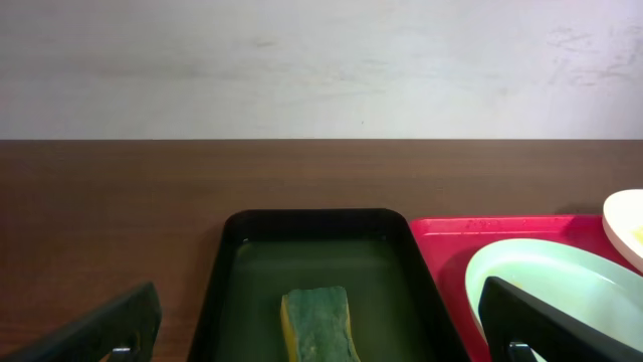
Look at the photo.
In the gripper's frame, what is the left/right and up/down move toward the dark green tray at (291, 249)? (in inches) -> Aligning the claw with the dark green tray at (291, 249) in the end effector's frame takes 1.3in to the left and 5.9in down.
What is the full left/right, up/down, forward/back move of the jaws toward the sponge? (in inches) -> Move 0.2in to the left, 5.3in down and 4.3in forward.
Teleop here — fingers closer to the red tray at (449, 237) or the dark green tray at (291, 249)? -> The dark green tray is closer.
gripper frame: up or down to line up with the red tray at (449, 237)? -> To aim directly at the red tray at (449, 237), the end effector must shift, in its own frame, down.
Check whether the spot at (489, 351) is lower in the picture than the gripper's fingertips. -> Yes.
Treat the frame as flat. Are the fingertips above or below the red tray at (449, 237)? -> In the frame, the fingertips are below the red tray at (449, 237).
